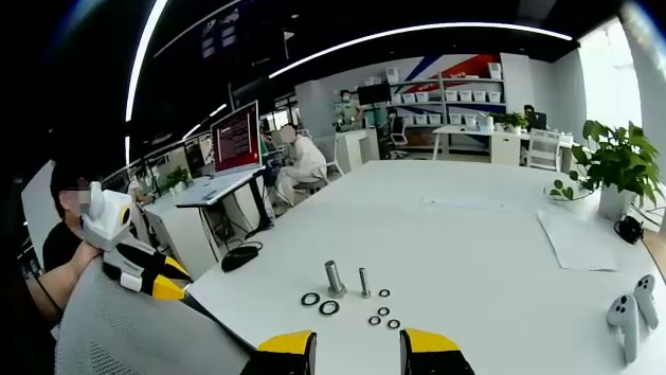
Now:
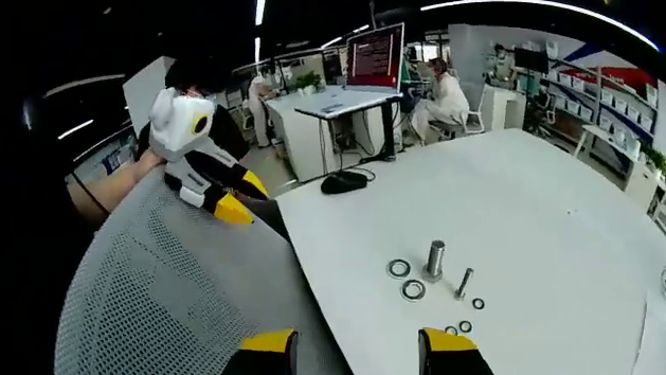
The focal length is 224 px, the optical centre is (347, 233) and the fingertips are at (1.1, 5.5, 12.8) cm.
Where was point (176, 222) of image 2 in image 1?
[122, 308]
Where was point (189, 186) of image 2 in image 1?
[127, 272]
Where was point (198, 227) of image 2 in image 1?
[141, 310]
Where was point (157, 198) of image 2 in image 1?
[102, 288]
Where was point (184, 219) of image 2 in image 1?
[128, 305]
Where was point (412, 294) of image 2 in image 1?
[330, 311]
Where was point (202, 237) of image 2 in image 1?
[147, 319]
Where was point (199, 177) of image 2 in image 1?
[132, 264]
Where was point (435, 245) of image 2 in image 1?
[327, 264]
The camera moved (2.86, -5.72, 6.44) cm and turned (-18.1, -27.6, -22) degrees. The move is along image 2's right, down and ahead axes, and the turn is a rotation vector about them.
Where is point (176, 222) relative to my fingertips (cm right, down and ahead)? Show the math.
Match in image 1: (122, 308)
Lens distortion: too large to triangulate
Estimated depth ~ 19.8 cm
Right of the camera ~ -19.3 cm
Down from the camera ~ -1.2 cm
Offset = (right, down, depth) - fingertips = (-19.3, -1.2, 19.8) - (1.1, 5.5, 12.8) = (-20.4, -6.7, 7.0) cm
If I closed now, would that point be between the fingertips? no
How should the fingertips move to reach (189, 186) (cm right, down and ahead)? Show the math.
Match in image 1: (127, 272)
Lens distortion: too large to triangulate
Estimated depth ~ 20.7 cm
Right of the camera ~ -18.3 cm
Down from the camera ~ -5.4 cm
Offset = (right, down, depth) - fingertips = (-18.3, -5.4, 20.7) - (1.1, 5.5, 12.8) = (-19.4, -10.9, 7.9) cm
If I closed now, would that point be between the fingertips? no
